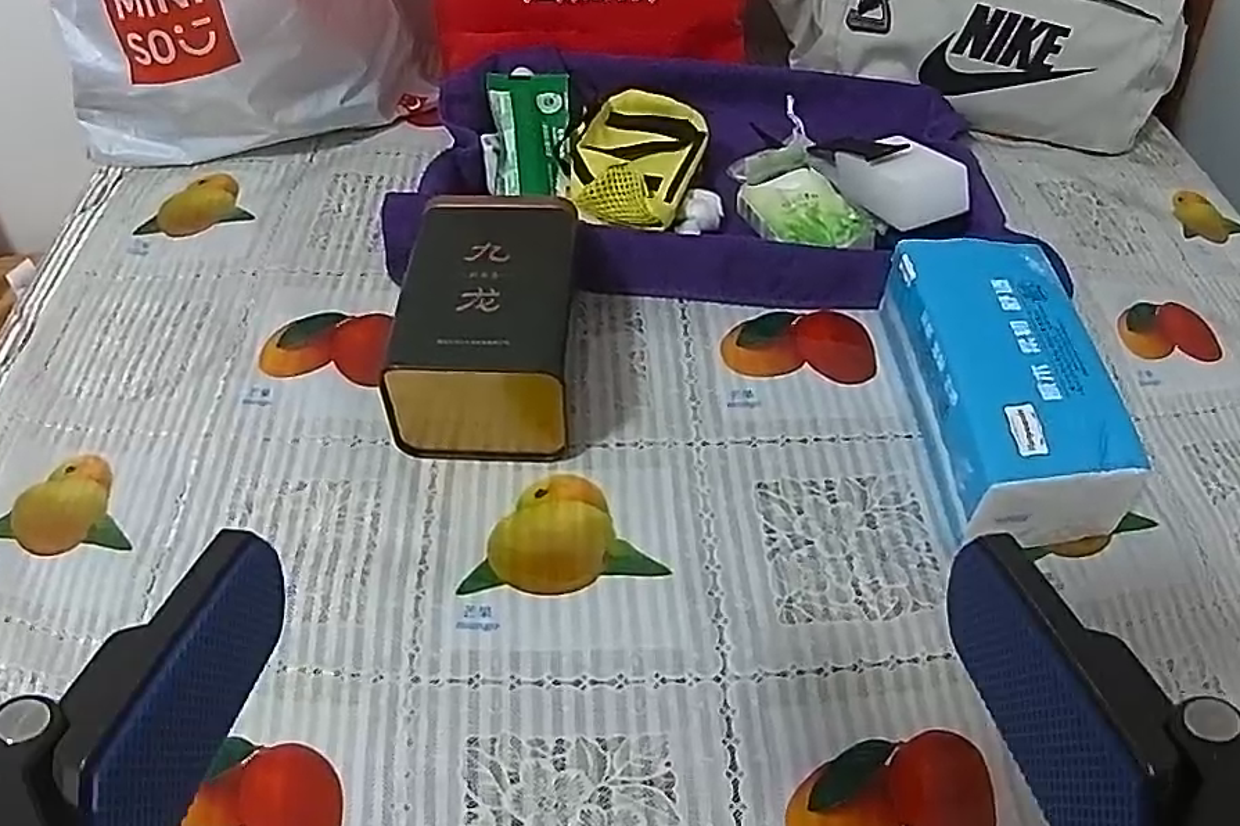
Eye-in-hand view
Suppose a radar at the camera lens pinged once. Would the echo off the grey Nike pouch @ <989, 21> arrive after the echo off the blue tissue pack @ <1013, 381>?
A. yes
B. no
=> A
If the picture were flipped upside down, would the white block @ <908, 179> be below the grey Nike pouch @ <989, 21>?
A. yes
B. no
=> B
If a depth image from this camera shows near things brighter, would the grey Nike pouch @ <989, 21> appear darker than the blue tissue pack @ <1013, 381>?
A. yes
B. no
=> A
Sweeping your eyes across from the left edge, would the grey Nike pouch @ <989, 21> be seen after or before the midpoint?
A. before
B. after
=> B
